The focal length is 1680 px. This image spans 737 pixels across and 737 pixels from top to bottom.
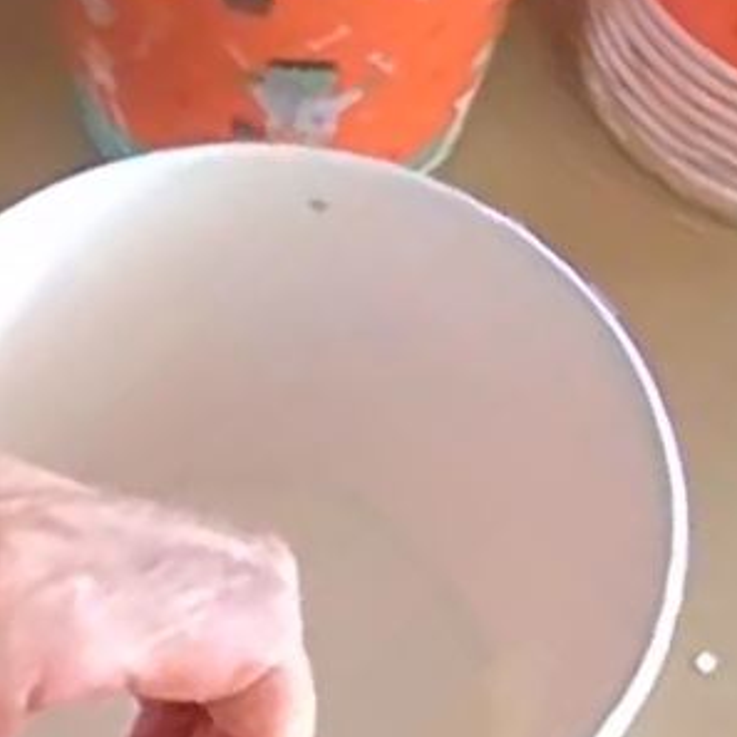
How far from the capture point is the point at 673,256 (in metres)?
0.543

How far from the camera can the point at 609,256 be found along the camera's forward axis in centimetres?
54.1

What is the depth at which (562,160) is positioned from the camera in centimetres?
55.5

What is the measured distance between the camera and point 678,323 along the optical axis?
1.744ft

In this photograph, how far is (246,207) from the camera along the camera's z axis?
379 mm

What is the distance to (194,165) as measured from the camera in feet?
1.213

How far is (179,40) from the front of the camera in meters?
0.448

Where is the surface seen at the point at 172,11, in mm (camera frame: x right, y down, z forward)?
(-51, -94, 438)

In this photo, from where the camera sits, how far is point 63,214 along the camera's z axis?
362 millimetres

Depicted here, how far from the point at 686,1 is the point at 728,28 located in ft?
0.056

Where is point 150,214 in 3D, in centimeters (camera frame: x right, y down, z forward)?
(-4.8, -3.4, 37.3)

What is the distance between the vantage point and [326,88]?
18.01 inches

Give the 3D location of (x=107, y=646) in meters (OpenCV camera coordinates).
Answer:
(-0.038, 0.040, 0.250)

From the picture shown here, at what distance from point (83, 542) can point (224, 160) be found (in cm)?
13.6
